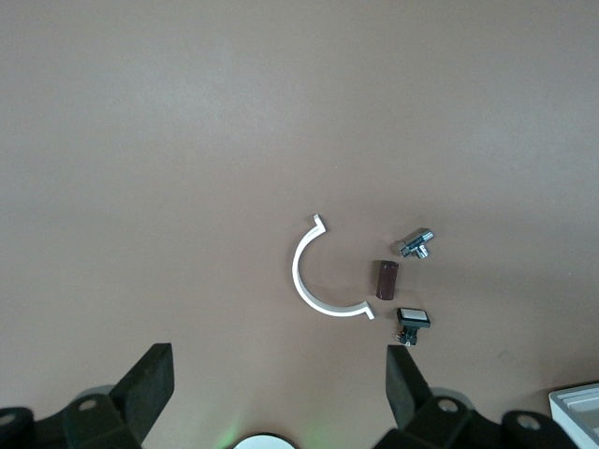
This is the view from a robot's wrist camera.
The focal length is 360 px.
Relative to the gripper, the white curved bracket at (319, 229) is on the right.
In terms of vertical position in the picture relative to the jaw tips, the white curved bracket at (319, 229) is further up.
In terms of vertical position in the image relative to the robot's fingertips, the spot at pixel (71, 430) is further down.
